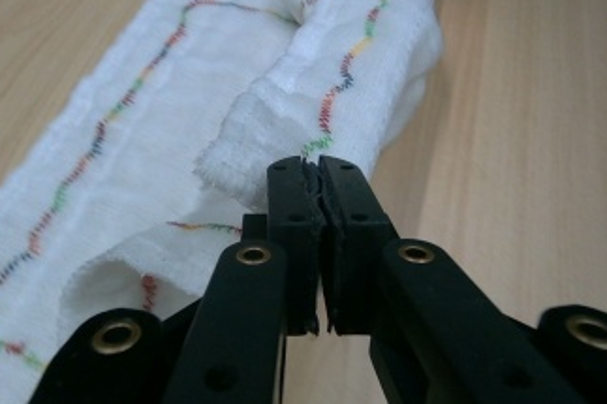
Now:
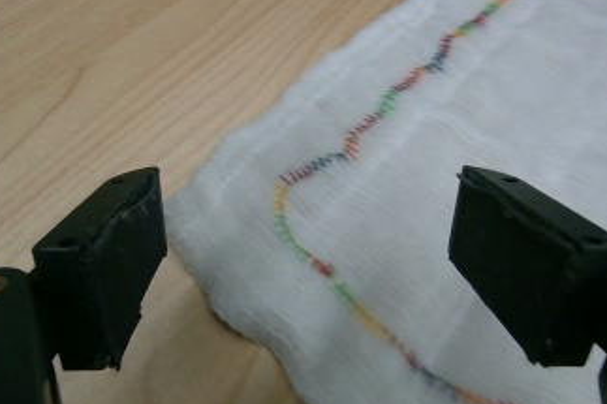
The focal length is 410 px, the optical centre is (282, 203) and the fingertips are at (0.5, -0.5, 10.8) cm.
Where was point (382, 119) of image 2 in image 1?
[56, 212]
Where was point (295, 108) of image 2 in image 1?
out of view
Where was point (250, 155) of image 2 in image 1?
out of view
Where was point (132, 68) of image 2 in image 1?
out of view
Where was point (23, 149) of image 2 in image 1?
out of view
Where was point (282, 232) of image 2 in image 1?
out of view
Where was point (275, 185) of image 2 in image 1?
out of view
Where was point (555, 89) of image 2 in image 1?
[189, 132]
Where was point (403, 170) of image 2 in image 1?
[74, 246]
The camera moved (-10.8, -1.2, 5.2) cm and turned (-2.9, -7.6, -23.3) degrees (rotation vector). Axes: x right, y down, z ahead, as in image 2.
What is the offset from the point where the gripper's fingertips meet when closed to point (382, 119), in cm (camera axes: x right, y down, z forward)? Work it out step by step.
In image 1: (56, 212)
Lens distortion: small
Corrected for the turn = (56, 212) rotated by (2.9, 7.6, 23.3) degrees = (138, 117)
Parallax in x = 138 - 382 = -244 px
Pixels from centre = 138 - 282 = -144 px
Depth = (focal length × move right - pixels from centre × move ahead) / parallax = (410 × (-10.8) - (-144) × 5.2) / (-244) = (-4428 - (-748.8)) / (-244) = -3679.2 / (-244) = 15.1 cm
Right of the camera = (x - centre x) × depth / focal length = (382 - 282) × 15.1 / 410 = 3.7 cm
Down from the camera = (y - centre y) × depth / focal length = (119 - 203) × 15.1 / 410 = -3.1 cm
From the fingertips = (right, down, depth) - fingertips = (3.7, -3.1, 15.1) - (0.5, -0.5, 10.8) = (3.2, -2.6, 4.3) cm
Would closing now pinch that exact spot? no
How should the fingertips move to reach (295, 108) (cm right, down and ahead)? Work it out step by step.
In image 1: out of view, so can't triangulate
Depth by eye ≈ 14.9 cm
Right of the camera = (x - centre x) × depth / focal length = (295 - 282) × 14.9 / 410 = 0.5 cm
Down from the camera = (y - centre y) × depth / focal length = (108 - 203) × 14.9 / 410 = -3.5 cm
From the fingertips = (right, down, depth) - fingertips = (0.5, -3.5, 14.9) - (0.5, -0.5, 10.8) = (0.0, -3.0, 4.1) cm
Would closing now pinch that exact spot? no
